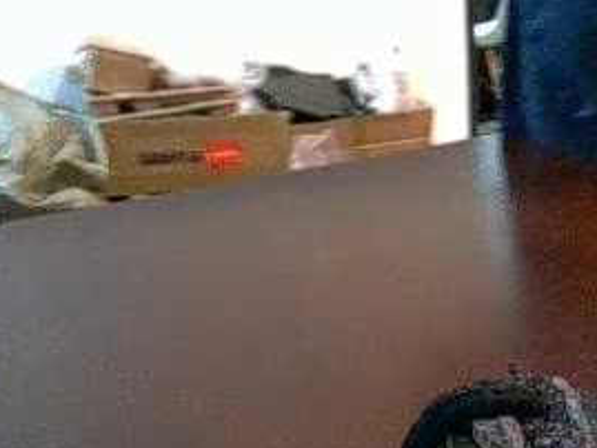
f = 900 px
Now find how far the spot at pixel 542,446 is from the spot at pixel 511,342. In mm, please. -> about 425 mm
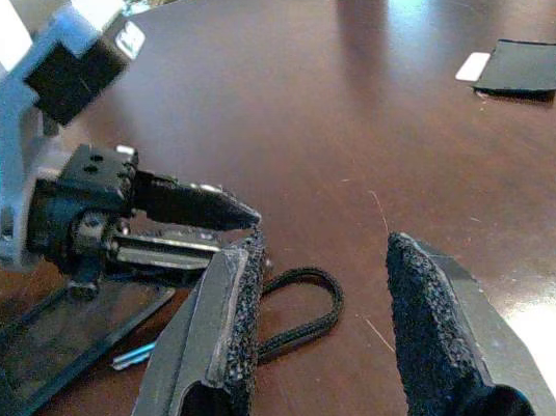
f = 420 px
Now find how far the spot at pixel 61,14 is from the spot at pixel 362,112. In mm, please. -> about 232 mm
